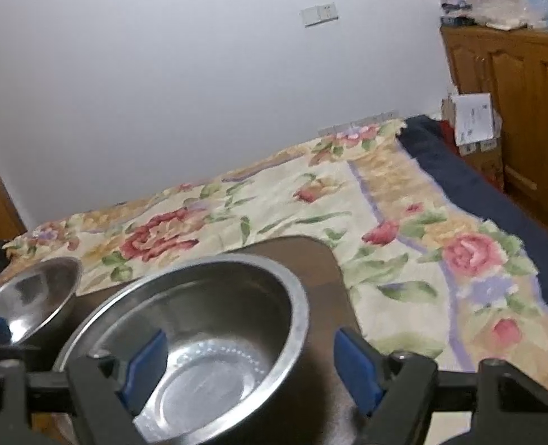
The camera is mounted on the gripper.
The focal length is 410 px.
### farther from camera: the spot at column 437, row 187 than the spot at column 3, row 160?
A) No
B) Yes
A)

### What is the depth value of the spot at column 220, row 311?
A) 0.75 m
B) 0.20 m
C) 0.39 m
B)

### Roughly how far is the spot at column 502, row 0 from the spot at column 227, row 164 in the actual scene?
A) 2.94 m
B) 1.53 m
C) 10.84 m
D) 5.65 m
B)

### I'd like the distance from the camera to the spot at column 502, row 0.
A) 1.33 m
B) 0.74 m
A)

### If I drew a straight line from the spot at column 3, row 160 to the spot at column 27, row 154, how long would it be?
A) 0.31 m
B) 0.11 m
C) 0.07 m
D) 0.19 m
D)

